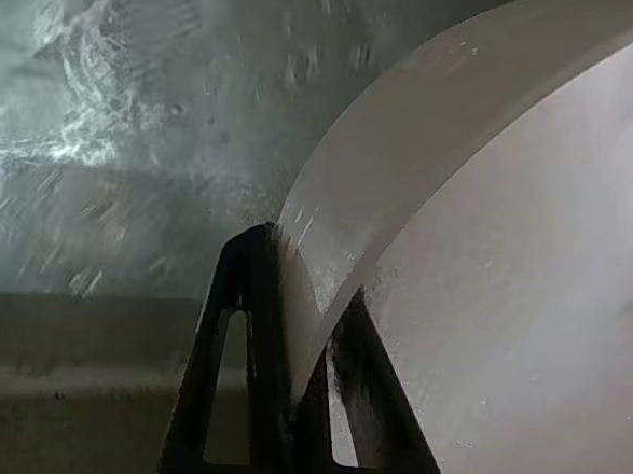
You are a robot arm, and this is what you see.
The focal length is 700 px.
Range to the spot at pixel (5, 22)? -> Somewhere near 26.2 centimeters.
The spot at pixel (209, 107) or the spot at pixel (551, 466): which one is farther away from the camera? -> The spot at pixel (209, 107) lies farther out.
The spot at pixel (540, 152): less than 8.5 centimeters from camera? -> no
